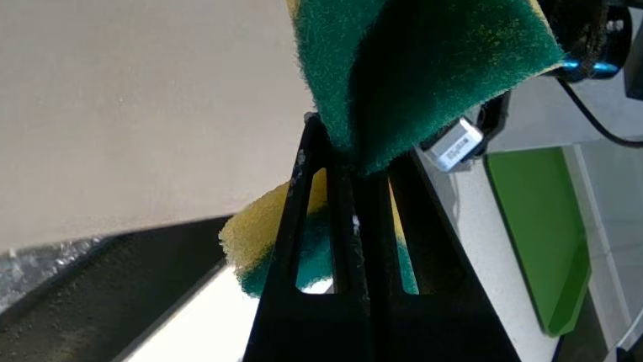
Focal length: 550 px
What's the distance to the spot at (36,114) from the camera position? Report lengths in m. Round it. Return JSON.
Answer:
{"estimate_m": 0.37}
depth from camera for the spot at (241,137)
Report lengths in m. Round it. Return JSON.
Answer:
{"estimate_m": 0.41}
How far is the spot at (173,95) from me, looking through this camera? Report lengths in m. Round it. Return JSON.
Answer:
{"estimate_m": 0.39}
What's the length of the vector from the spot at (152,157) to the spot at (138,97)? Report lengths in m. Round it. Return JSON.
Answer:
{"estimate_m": 0.05}
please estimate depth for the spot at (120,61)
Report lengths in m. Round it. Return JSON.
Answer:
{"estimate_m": 0.37}
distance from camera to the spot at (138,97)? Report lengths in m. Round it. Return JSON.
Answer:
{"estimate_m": 0.38}
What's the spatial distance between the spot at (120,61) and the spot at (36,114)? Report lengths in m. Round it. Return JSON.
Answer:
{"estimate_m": 0.07}
